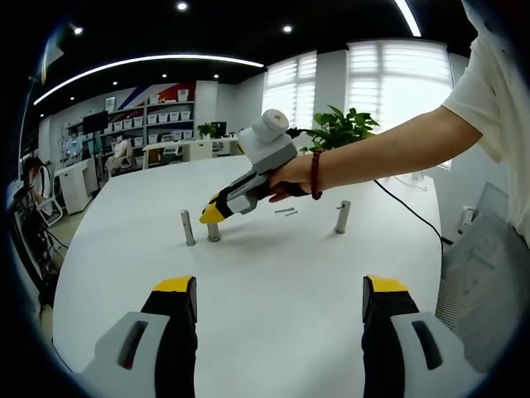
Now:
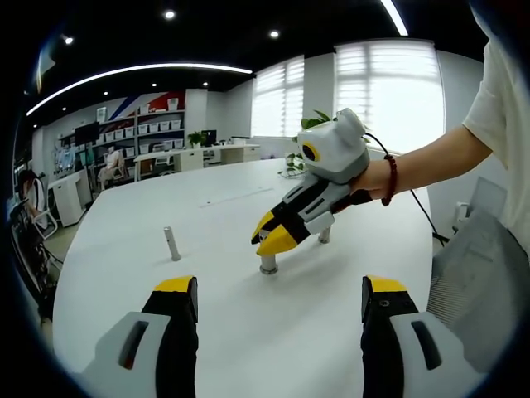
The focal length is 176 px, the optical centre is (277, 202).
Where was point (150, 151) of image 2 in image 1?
[158, 141]
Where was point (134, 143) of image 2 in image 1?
[143, 133]
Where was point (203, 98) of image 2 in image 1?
[213, 90]
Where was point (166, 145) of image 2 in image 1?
[175, 135]
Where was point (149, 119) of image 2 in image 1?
[158, 110]
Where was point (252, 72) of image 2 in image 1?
[264, 66]
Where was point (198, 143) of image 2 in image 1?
[207, 135]
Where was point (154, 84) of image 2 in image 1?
[164, 75]
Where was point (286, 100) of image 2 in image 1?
[297, 95]
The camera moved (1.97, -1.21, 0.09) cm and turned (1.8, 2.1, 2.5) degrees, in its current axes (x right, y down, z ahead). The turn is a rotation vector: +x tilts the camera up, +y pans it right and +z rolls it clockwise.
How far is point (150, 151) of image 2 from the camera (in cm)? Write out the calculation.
Same point in image 1: (158, 141)
Lens distortion: too large to triangulate
Estimated depth ≈ 373.2 cm
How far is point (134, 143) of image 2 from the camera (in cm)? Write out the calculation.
Same point in image 1: (143, 133)
Lens distortion: too large to triangulate
Estimated depth ≈ 331.8 cm
